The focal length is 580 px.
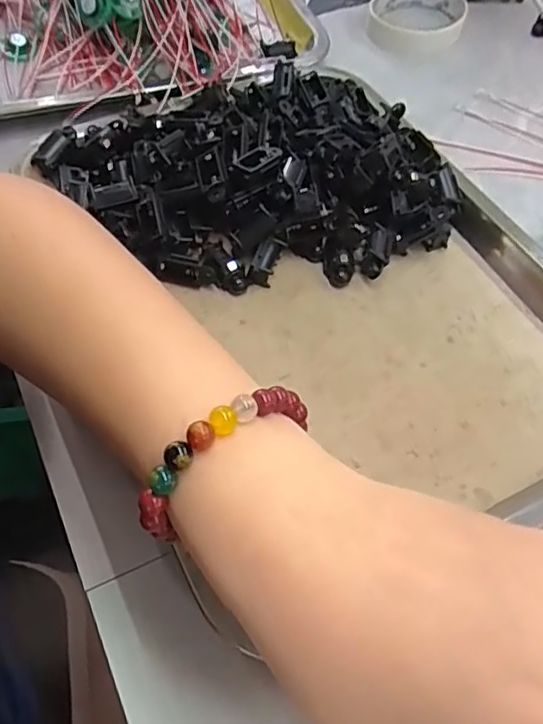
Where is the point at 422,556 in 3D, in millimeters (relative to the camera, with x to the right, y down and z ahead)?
(36, 46, 139)

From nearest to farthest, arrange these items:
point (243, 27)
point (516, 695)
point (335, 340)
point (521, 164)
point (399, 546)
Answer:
point (516, 695) → point (399, 546) → point (335, 340) → point (521, 164) → point (243, 27)

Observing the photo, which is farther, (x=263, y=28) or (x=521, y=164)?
(x=263, y=28)

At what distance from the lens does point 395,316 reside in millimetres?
339

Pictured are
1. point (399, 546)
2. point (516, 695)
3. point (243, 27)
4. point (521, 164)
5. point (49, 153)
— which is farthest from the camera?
point (243, 27)

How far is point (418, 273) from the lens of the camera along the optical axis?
0.360 m

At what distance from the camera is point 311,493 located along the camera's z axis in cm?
15.5

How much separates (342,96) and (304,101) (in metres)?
0.026

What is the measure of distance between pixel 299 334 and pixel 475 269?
12.4 centimetres

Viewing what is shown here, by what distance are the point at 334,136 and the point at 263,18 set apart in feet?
0.586

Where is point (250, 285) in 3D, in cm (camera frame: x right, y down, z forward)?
(-1.2, -4.5, 34.1)

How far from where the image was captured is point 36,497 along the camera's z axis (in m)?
0.783

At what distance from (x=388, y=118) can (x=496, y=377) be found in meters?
0.187

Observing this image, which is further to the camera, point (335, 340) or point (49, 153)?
point (49, 153)

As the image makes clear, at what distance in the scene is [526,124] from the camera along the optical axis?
447 millimetres

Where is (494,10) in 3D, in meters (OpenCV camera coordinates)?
(0.197, -0.312, 0.530)

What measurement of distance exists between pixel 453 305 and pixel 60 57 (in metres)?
0.331

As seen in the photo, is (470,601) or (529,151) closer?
(470,601)

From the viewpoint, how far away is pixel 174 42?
1.366ft

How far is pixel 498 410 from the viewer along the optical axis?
0.309 metres

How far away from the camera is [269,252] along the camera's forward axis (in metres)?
0.342

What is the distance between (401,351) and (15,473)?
21.59 inches

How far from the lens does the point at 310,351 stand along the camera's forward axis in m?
0.322
